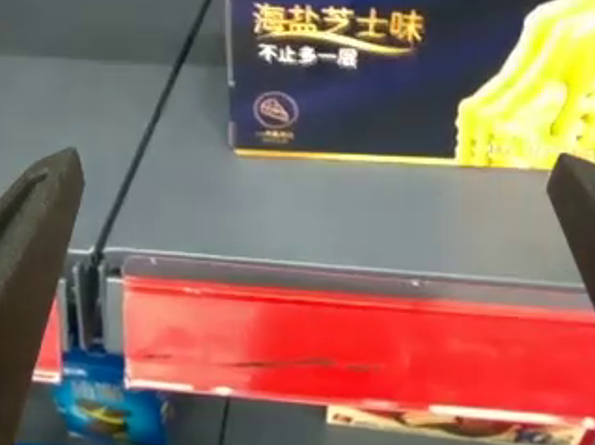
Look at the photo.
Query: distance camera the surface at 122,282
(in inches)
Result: 8.4 inches
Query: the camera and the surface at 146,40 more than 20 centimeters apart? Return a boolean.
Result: true
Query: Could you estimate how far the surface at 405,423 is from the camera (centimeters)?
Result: 60.8 centimeters
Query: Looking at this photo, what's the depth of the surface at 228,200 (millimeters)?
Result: 237 millimeters
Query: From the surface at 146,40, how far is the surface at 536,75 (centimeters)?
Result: 20.9 centimeters
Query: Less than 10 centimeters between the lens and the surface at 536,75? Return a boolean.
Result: false
